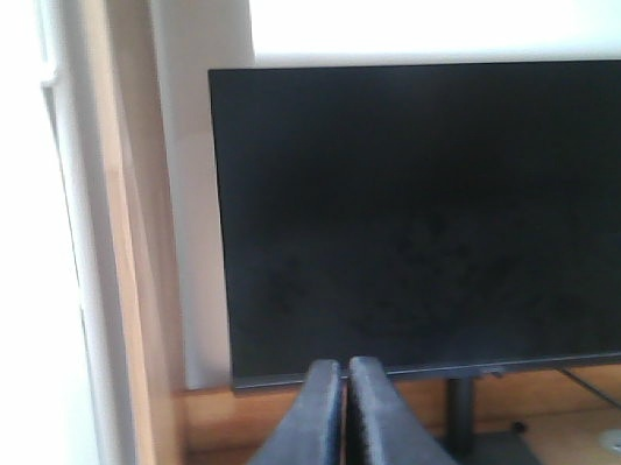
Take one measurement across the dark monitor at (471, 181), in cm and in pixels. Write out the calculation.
Real size ≈ 30.6 cm
Endpoints: (469, 64), (476, 372)
Apparent size = sqrt((476 - 469)^2 + (372 - 64)^2) = 308 px
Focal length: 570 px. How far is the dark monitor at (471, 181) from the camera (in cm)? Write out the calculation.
Distance = focal length * real size / apparent size = 570 * 30.6 / 308 = 56.6 cm
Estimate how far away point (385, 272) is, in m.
0.57
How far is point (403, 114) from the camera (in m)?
0.54
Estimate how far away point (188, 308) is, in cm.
72.8
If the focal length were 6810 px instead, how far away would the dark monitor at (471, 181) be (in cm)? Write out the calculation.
Distance = focal length * real size / apparent size = 6810 * 30.6 / 308 = 676.6 cm
